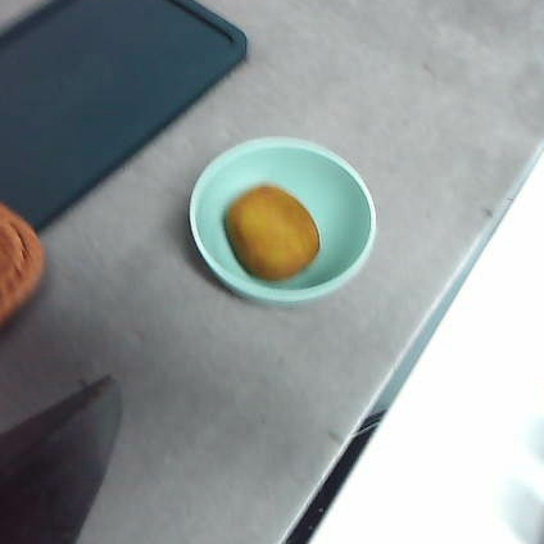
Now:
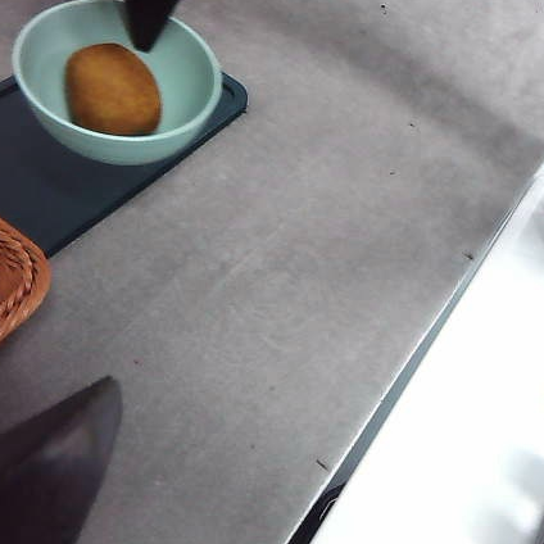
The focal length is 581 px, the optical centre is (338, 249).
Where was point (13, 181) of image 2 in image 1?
[3, 147]
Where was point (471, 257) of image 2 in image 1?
[490, 213]
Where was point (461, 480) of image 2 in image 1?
[478, 450]
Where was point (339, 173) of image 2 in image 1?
[348, 125]
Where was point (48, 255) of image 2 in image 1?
[40, 229]
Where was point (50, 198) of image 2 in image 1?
[43, 163]
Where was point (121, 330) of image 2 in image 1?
[123, 303]
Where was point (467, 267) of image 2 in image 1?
[486, 224]
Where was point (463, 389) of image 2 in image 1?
[481, 355]
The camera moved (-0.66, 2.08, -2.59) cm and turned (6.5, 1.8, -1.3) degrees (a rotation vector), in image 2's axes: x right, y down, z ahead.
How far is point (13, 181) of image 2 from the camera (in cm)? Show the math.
Same point in image 1: (3, 147)
Lens distortion: small
Without the rotation = (3, 147) rotated by (-6.5, -1.8, 1.3) degrees = (-15, 205)
Shift in x = -15 - 13 = -28 px
Pixels from centre = -15 - 338 = -353 px
Depth = (focal length * move right - pixels from centre * move ahead) / shift = (581 * (-0.66) - (-353) * (-2.59)) / (-28) = (-383.46 - 914.27) / (-28) = -1297.73 / (-28) = 46.3 cm
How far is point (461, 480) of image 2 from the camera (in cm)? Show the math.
Same point in image 1: (478, 450)
Lens distortion: small
Without the rotation = (478, 450) rotated by (-6.5, -1.8, 1.3) degrees = (459, 529)
Shift in y = 529 - 480 = 49 px
Pixels from centre = 529 - 249 = 280 px
Depth = (focal length * move down - pixels from centre * move ahead) / shift = (581 * 2.08 - 280 * (-2.59)) / 49 = (1208.48 - (-725.2)) / 49 = 1933.68 / 49 = 39.5 cm
